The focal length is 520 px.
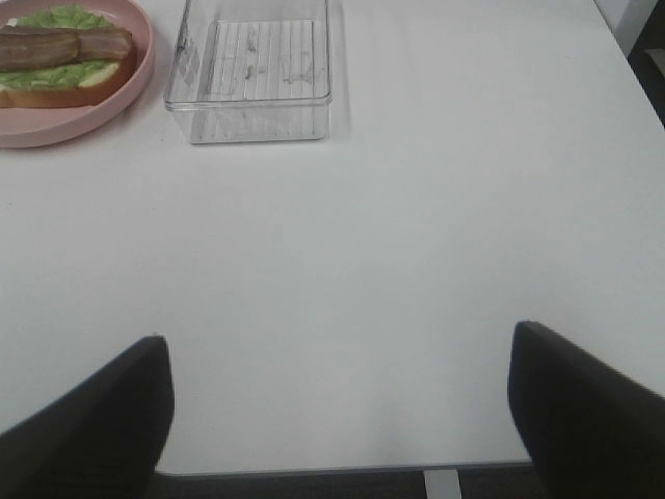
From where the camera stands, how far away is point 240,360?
33.8 cm

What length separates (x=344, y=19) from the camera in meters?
0.54

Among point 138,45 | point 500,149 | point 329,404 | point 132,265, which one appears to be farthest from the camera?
point 138,45

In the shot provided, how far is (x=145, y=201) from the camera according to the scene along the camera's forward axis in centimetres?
41.4

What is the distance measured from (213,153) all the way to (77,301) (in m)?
0.16

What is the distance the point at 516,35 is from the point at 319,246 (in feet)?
1.00

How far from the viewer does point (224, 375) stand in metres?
0.33

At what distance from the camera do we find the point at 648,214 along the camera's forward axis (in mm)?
391

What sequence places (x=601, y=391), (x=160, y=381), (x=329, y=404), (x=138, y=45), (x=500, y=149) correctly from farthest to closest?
(x=138, y=45)
(x=500, y=149)
(x=329, y=404)
(x=160, y=381)
(x=601, y=391)

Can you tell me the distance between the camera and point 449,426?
12.24 inches

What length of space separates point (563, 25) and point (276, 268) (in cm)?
38.1

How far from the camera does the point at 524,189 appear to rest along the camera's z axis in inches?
16.01

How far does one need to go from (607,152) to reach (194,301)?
0.34 metres

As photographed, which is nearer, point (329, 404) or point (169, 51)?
point (329, 404)

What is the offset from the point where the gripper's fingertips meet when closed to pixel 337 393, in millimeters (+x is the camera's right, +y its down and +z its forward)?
(2, 70, 204)

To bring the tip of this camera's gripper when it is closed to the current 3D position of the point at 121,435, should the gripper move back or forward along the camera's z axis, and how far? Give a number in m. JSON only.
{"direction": "back", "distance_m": 0.026}

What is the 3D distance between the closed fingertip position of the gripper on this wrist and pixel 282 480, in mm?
210

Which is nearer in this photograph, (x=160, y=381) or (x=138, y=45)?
(x=160, y=381)

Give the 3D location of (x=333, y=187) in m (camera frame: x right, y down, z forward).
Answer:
(0.000, -0.035, 0.415)

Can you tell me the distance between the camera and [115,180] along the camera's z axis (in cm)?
42.7

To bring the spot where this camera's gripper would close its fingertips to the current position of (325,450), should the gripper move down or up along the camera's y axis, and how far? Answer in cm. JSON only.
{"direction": "down", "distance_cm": 9.7}

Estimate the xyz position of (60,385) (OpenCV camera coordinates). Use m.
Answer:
(-0.172, 0.097, 0.332)

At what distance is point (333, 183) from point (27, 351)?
0.799 ft

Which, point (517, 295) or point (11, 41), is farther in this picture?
point (11, 41)

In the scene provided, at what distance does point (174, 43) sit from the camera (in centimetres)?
52.4

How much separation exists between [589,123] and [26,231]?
46.2cm

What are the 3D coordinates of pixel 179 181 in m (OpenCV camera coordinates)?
(-0.125, -0.040, 0.424)
